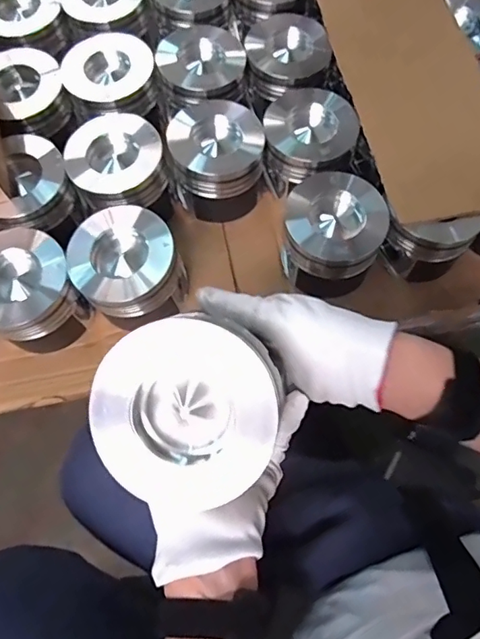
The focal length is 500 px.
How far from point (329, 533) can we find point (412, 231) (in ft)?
1.030

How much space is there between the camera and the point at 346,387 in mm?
352

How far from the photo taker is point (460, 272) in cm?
61.1

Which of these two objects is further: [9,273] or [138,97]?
[138,97]

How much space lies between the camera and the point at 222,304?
0.348 meters

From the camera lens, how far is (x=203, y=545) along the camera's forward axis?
0.328m

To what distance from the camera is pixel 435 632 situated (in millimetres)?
330

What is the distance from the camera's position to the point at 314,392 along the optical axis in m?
0.369

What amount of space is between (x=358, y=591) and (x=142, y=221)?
399mm

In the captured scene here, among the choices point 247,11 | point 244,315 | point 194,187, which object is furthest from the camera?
point 247,11

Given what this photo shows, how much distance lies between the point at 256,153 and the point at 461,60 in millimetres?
274

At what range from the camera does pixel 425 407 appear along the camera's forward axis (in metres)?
0.350

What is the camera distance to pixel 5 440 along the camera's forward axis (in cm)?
88.3

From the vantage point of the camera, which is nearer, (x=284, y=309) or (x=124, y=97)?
(x=284, y=309)

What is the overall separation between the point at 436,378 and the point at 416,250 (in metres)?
0.258

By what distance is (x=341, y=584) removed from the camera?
0.393 meters

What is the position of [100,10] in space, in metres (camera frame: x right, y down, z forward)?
(-0.186, -0.416, 0.670)

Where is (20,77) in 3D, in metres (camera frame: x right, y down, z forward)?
(-0.272, -0.302, 0.625)

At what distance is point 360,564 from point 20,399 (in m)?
0.407

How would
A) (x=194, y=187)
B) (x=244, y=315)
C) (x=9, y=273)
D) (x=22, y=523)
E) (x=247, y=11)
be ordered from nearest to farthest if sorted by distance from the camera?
(x=244, y=315) → (x=9, y=273) → (x=194, y=187) → (x=247, y=11) → (x=22, y=523)

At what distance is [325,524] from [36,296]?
39.4cm

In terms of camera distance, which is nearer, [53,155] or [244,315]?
[244,315]

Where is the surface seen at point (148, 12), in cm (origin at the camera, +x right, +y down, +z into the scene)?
(-12.5, -42.2, 68.2)
